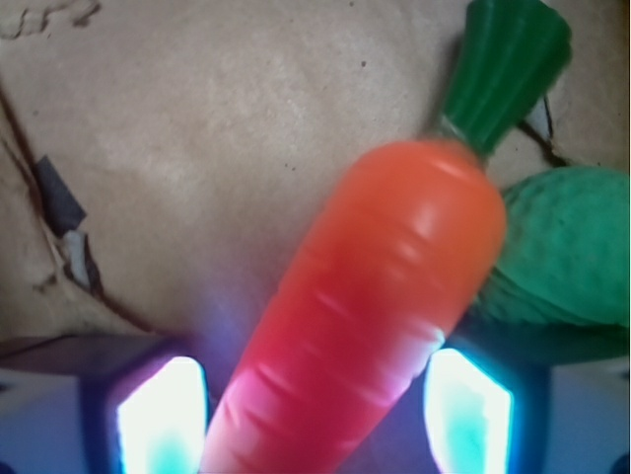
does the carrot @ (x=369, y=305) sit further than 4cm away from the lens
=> yes
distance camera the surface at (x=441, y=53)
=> 6.4cm
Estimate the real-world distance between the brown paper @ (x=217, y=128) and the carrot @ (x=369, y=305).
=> 4.3cm
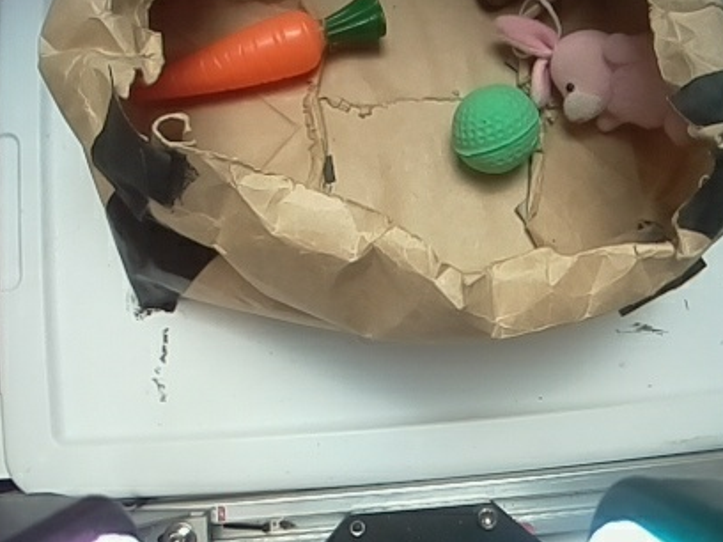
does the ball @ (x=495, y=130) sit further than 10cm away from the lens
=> yes
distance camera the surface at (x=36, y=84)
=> 31.0cm
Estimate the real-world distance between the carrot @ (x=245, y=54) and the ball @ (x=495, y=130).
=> 12.6cm
